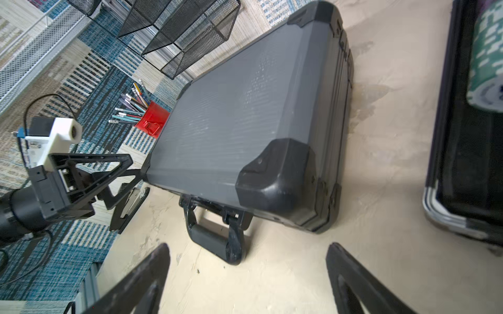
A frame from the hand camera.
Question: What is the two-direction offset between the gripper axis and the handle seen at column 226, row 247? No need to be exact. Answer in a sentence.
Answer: The alignment correction needed for the handle seen at column 226, row 247 in the tool frame is 30 millimeters left and 107 millimeters down.

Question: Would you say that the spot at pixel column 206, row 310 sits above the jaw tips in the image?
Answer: No.

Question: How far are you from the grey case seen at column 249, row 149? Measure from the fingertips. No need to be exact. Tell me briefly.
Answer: About 79 millimeters straight-line.

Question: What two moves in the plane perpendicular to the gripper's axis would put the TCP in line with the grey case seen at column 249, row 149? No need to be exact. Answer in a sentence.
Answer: Move the gripper 1 millimeter to the left and 25 millimeters up.

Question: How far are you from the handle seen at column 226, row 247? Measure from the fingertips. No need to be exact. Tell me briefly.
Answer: About 141 millimeters straight-line.

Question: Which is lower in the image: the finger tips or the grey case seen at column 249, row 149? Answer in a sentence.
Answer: The finger tips are lower in the image.

